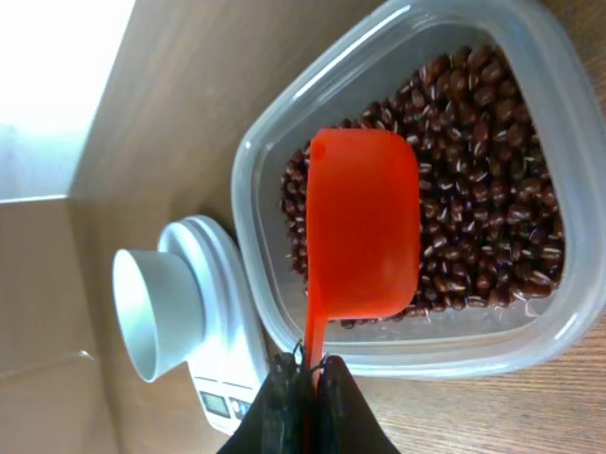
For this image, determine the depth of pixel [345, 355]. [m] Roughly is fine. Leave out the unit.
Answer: 0.17
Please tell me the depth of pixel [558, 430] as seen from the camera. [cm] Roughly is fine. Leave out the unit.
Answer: 17
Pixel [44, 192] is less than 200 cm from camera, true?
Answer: Yes.
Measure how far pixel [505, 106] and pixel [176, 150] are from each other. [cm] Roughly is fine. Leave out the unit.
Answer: 40
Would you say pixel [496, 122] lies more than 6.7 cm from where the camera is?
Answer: Yes.
